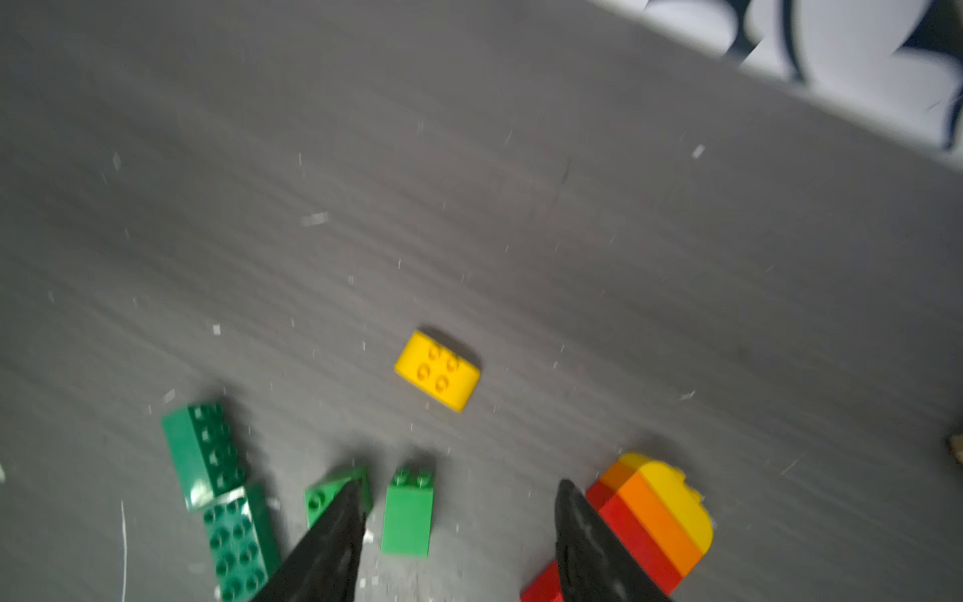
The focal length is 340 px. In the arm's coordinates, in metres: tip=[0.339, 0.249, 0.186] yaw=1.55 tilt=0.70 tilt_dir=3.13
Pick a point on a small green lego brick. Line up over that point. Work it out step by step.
Small green lego brick: pixel (406, 536)
Where the gripper would land: (467, 428)
Offset right in the image ≈ -0.039 m
Offset up in the image ≈ -0.059 m
Image right, in the arm's axes = (cos(yaw), sin(yaw)) = (cos(1.55), sin(1.55)) = (0.021, 1.000)
Image up, in the arm's axes = (-sin(yaw), cos(yaw)) = (-1.000, 0.021)
Move = offset right × image right + offset up × image up = -0.039 × (0.021, 1.000) + (-0.059) × (-1.000, 0.021) = (0.058, -0.040) m
Target = tip + move = (0.339, 0.249) + (0.058, -0.040) = (0.397, 0.209) m
Distance to move = √(0.058² + (-0.040)²) = 0.070 m
Lined up to begin with (within 0.02 m)? 0.070 ≥ 0.02, so no
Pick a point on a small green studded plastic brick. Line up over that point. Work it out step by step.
Small green studded plastic brick: pixel (245, 555)
Where the gripper would land: (467, 428)
Offset right in the image ≈ -0.148 m
Offset up in the image ≈ -0.075 m
Image right, in the arm's axes = (cos(yaw), sin(yaw)) = (cos(1.55), sin(1.55)) = (0.021, 1.000)
Image up, in the arm's axes = (-sin(yaw), cos(yaw)) = (-1.000, 0.021)
Move = offset right × image right + offset up × image up = -0.148 × (0.021, 1.000) + (-0.075) × (-1.000, 0.021) = (0.072, -0.150) m
Target = tip + move = (0.339, 0.249) + (0.072, -0.150) = (0.411, 0.099) m
Distance to move = √(0.072² + (-0.150)²) = 0.166 m
Lined up to begin with (within 0.02 m)? 0.166 ≥ 0.02, so no
